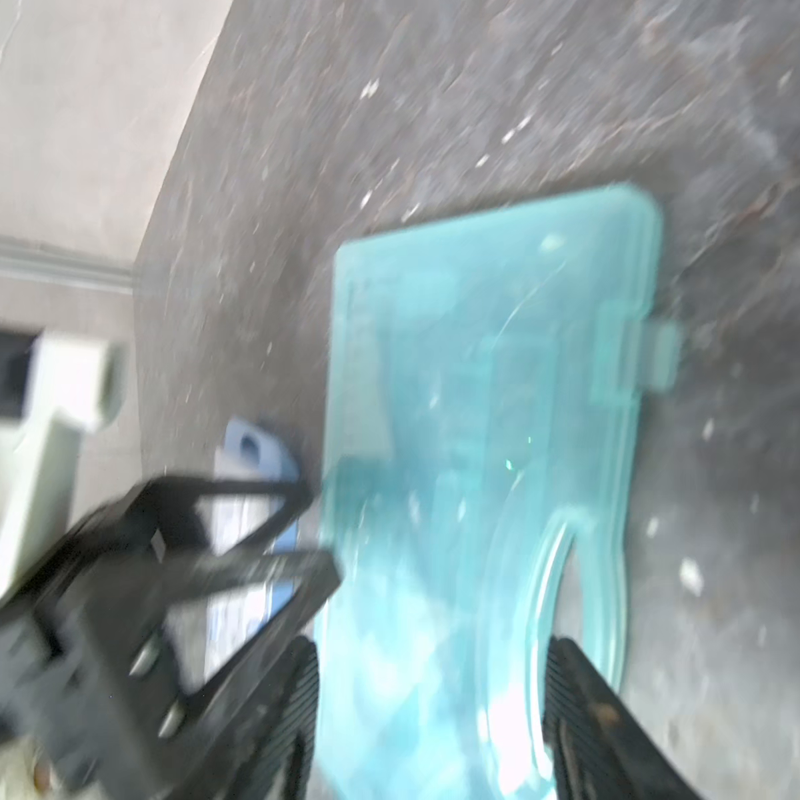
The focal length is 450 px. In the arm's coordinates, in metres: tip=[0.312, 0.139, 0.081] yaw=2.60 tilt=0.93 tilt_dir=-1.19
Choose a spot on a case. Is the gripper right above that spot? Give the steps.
Case: pixel (479, 380)
Going straight down, the gripper lands at: (600, 580)
Error right in the image: about -0.049 m
Error up in the image: about 0.063 m
Image right, in the arm's axes = (cos(yaw), sin(yaw)) = (cos(2.60), sin(2.60)) = (-0.857, 0.516)
Image up, in the arm's axes = (-sin(yaw), cos(yaw)) = (-0.516, -0.857)
Move = error right * image right + error up * image up = -0.049 * (-0.857, 0.516) + 0.063 * (-0.516, -0.857) = (0.009, -0.079) m
Goal = tip + move = (0.312, 0.139) + (0.009, -0.079) = (0.321, 0.060) m
Distance to move = sqrt(0.009^2 + (-0.079)^2) = 0.080 m
Lined up (within 0.02 m)? 0.080 >= 0.02, so no
